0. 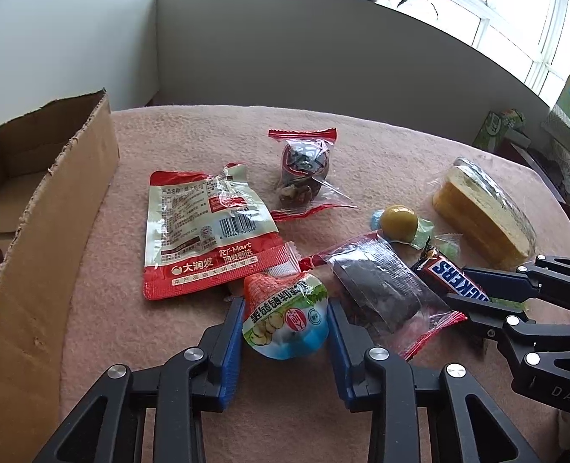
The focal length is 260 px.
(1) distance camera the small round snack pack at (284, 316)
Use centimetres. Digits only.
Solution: 10.5
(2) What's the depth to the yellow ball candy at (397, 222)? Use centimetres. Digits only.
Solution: 16.4
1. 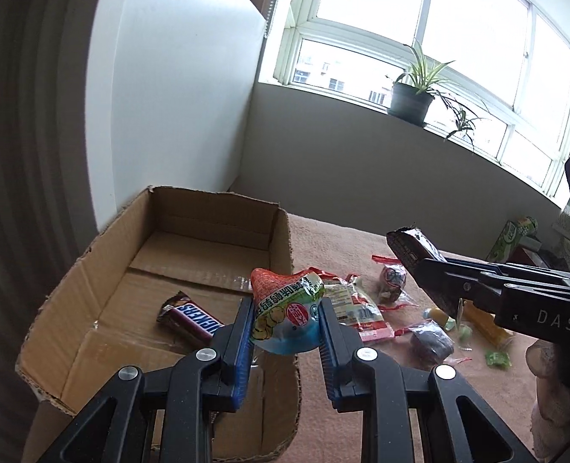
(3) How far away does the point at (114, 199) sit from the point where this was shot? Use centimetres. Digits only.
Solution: 21.7
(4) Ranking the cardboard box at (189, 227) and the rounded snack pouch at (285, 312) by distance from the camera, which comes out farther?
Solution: cardboard box
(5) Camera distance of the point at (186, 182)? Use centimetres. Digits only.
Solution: 42.3
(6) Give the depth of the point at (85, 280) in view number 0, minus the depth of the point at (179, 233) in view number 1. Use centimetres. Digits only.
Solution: -19.4
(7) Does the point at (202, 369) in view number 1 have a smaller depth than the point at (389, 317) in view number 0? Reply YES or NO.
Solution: YES
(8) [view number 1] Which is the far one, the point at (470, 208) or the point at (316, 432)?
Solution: point at (470, 208)
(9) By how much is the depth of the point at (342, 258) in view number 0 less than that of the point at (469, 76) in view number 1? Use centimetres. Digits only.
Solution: 104.7
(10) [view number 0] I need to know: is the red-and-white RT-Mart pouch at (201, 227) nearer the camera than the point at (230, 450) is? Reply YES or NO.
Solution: NO
